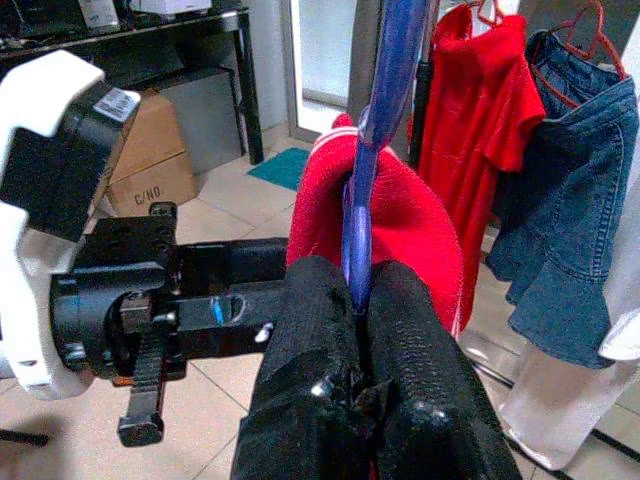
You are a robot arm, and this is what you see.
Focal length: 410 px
[request] farther from camera: the spot at pixel 299,238 or the spot at pixel 566,277?
[reply] The spot at pixel 566,277.
[request] Distance of the spot at pixel 551,56 from the lens in meters?
[reply] 0.547 m.
[request] Of the two, the spot at pixel 425,70 and the spot at pixel 331,165, which is closest to the camera?
[reply] The spot at pixel 331,165.
